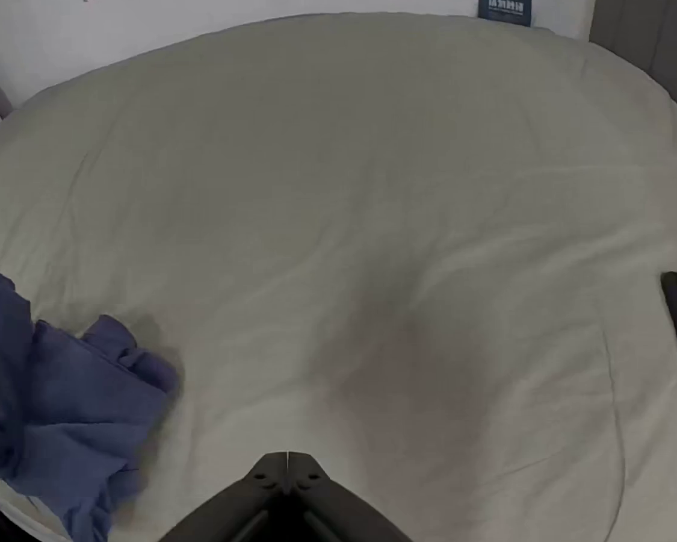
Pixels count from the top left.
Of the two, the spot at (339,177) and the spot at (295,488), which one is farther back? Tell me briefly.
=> The more distant is the spot at (339,177).
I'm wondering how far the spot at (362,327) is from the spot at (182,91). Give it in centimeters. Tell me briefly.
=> About 55.1 centimeters.
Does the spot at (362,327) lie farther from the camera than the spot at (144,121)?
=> No.
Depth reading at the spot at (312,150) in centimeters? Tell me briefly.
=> Roughly 37.3 centimeters.
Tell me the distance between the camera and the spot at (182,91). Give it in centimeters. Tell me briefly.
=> Its depth is about 52.9 centimeters.
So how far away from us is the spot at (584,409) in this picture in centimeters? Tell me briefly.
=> Its depth is about 20.1 centimeters.
